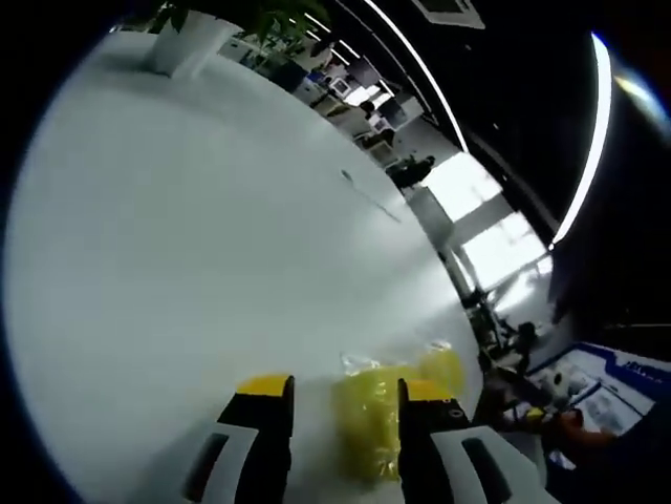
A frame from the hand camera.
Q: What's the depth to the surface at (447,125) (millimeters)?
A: 4472 mm
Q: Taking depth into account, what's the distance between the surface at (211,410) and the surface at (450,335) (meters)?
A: 0.519 m
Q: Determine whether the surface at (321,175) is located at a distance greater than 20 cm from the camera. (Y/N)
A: Y
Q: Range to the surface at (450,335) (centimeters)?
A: 48.4 cm
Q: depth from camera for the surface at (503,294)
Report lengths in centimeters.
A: 97.5 cm
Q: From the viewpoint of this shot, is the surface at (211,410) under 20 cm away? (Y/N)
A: Y
